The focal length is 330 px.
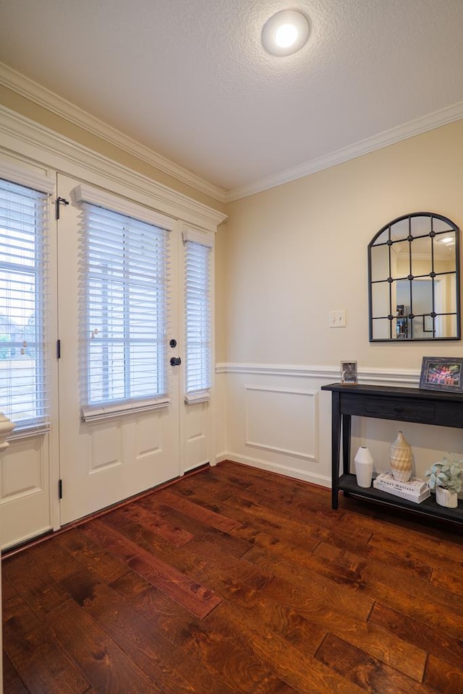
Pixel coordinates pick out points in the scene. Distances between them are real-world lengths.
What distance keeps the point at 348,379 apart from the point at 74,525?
2.05 metres

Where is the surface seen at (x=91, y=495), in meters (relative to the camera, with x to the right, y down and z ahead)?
(-0.91, 0.96, 2.12)

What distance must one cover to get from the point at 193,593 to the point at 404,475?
1.43 m

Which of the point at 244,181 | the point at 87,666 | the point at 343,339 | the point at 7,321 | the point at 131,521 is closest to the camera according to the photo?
the point at 87,666

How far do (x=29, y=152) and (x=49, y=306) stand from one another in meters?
0.85

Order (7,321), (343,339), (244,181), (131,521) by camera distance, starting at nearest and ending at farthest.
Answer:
(7,321) < (131,521) < (343,339) < (244,181)

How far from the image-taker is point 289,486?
2.57 m

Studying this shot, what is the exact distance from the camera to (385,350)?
2.28 metres

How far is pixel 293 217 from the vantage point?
2.73 m

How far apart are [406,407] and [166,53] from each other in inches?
90.7

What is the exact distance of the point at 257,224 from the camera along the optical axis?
2951mm

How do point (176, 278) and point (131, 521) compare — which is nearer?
point (131, 521)

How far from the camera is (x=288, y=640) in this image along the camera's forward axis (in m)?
1.22

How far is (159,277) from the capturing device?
251 cm

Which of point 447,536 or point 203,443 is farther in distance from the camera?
point 203,443

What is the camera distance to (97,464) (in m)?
2.15

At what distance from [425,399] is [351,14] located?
1908mm

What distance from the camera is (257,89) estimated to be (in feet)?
6.14

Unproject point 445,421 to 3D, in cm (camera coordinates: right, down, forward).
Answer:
(120, 42, 182)

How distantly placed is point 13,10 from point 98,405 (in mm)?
1985

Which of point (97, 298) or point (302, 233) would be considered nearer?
point (97, 298)

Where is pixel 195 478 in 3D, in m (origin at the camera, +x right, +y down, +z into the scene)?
(-0.30, 1.10, 2.71)

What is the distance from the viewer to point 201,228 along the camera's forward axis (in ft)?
9.50
